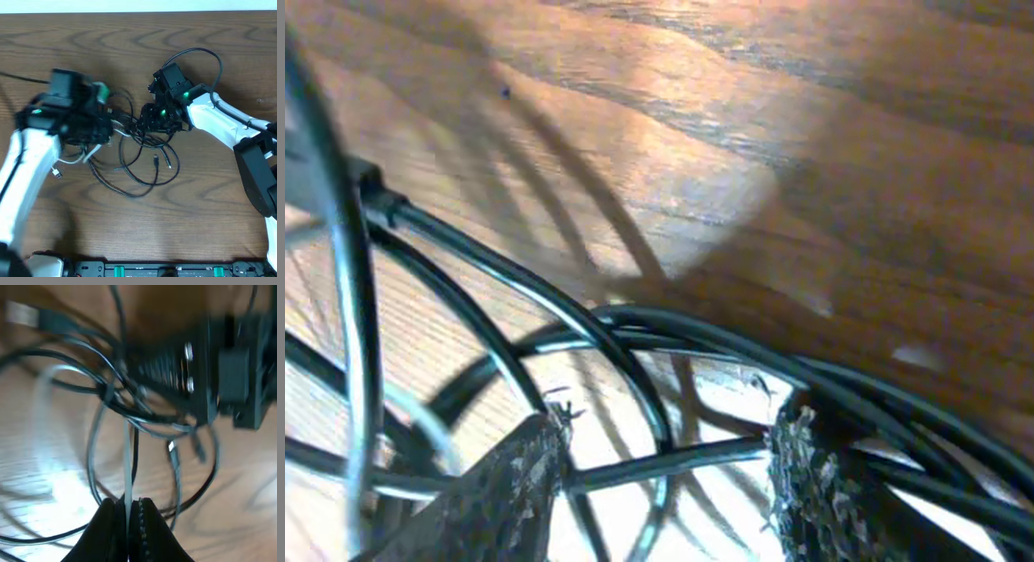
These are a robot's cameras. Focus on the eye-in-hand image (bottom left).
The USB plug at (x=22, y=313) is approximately 16 mm in width.
